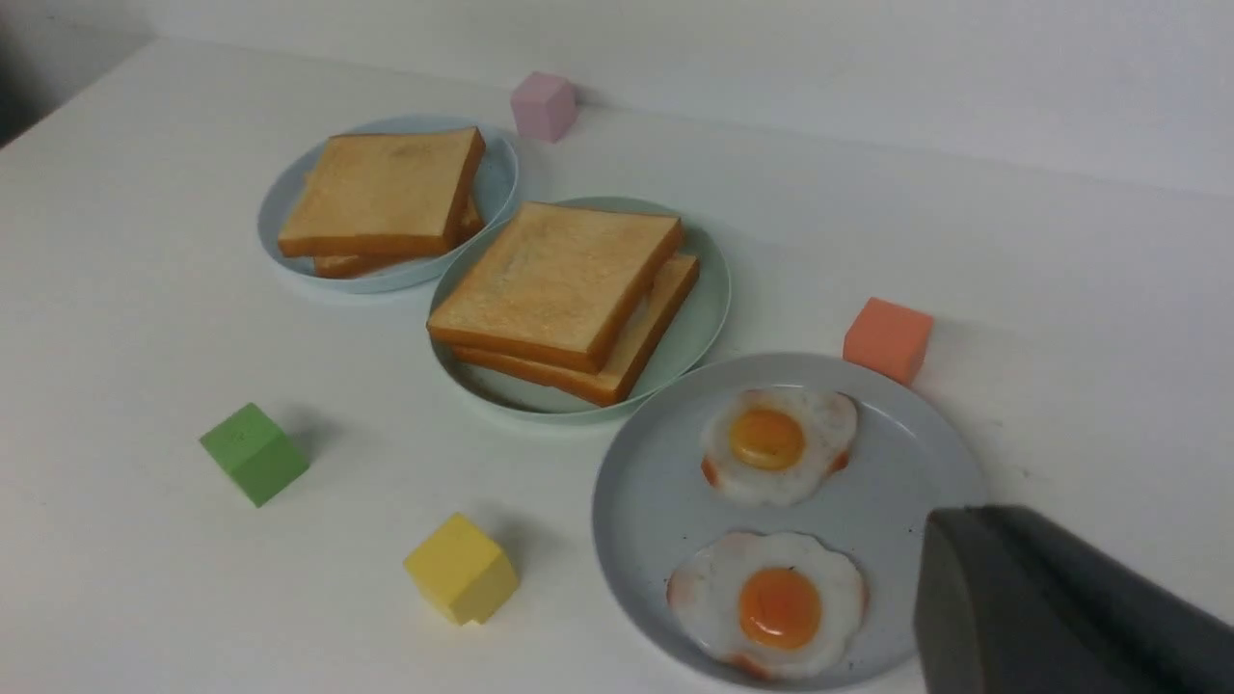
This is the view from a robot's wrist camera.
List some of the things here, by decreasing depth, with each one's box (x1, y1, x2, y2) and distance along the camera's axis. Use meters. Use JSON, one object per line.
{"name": "pink block", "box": [511, 72, 577, 142], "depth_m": 0.655}
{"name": "light blue plate", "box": [257, 115, 519, 294], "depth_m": 0.639}
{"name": "toast bread slice", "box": [313, 196, 486, 279], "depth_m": 0.595}
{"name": "toast bread slice", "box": [279, 127, 485, 257], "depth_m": 0.594}
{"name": "toast bread slice", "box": [452, 254, 700, 407], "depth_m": 0.530}
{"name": "light green plate", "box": [431, 197, 731, 423], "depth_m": 0.528}
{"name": "toast bread slice", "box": [428, 202, 684, 374], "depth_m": 0.502}
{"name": "green block", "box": [200, 403, 308, 507], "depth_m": 0.465}
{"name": "orange block", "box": [843, 298, 933, 386], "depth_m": 0.457}
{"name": "fried egg", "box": [701, 387, 857, 507], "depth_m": 0.449}
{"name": "gray plate", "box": [592, 354, 986, 691], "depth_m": 0.445}
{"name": "yellow block", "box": [404, 513, 519, 625], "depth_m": 0.399}
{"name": "fried egg", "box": [666, 532, 869, 680], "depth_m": 0.394}

